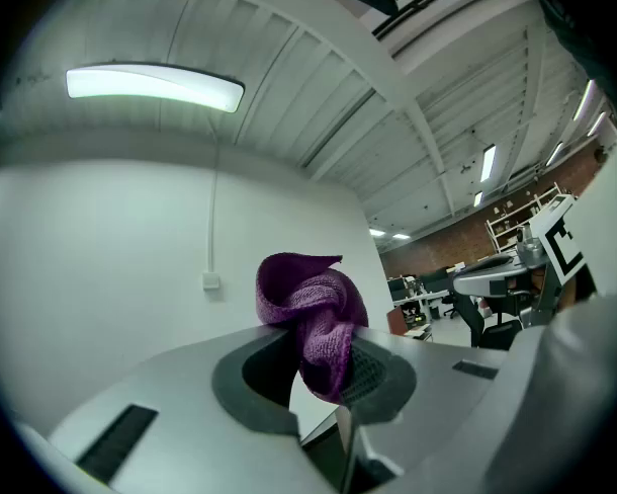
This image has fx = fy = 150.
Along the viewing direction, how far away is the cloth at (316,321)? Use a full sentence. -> The depth at the cloth at (316,321) is 0.09 meters.
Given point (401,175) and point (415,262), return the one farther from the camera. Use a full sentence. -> Of the pair point (401,175) and point (415,262), the one farther out is point (415,262).
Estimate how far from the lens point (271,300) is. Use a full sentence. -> Point (271,300) appears at a camera distance of 0.10 meters.
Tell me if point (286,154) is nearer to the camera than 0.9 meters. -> nope
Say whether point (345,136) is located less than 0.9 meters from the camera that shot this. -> nope
